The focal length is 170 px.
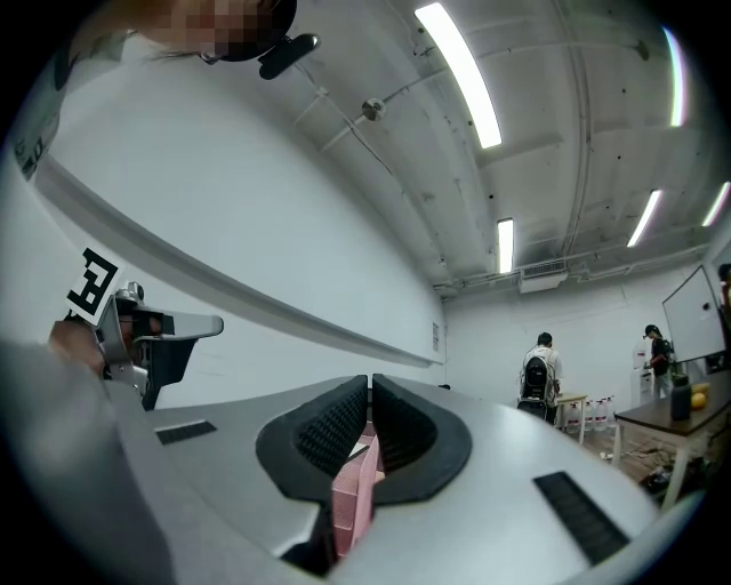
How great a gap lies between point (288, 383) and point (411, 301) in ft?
6.832

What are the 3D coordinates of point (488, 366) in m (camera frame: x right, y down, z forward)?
(2.600, 1.634, 3.103)

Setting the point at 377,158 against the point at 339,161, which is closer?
the point at 377,158

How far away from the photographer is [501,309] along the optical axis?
3343mm

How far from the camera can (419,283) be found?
309.6 centimetres

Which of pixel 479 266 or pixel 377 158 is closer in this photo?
pixel 377 158

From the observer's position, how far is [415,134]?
1.472 m

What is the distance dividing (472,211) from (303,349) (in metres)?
2.796

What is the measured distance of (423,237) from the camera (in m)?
2.626

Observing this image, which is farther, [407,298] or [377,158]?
[407,298]

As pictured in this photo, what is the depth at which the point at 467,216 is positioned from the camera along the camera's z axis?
7.566 ft

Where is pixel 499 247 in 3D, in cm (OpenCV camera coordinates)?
(186.2, -60.8, 205.1)

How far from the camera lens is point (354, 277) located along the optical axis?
164.5 centimetres

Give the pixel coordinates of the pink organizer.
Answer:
(351, 498)

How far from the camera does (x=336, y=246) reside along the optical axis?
4.965 ft

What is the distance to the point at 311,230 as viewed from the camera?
1.306 m

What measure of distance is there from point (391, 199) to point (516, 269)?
8.517 feet

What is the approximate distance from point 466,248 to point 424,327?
1641mm
